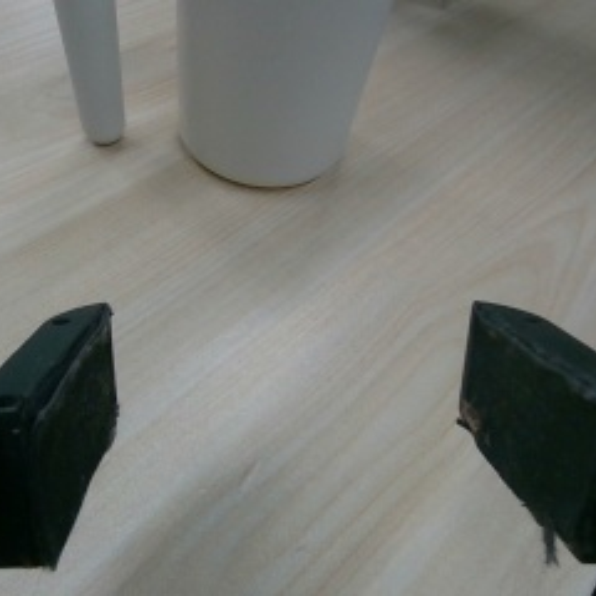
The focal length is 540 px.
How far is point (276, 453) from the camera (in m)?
0.150
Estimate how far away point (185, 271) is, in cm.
18.5
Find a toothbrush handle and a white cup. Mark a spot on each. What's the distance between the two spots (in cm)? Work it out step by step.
Toothbrush handle: pixel (88, 43), depth ≈ 18.1 cm
White cup: pixel (276, 55), depth ≈ 16.9 cm
Gap in the image plane ≈ 6.4 cm
Depth gap = 18.1 − 16.9 = 1.2 cm
Total distance = √(gap in the image plane² + depth gap²) = √(6.4² + 1.2²) = 6.5 cm
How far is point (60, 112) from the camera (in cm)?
23.2
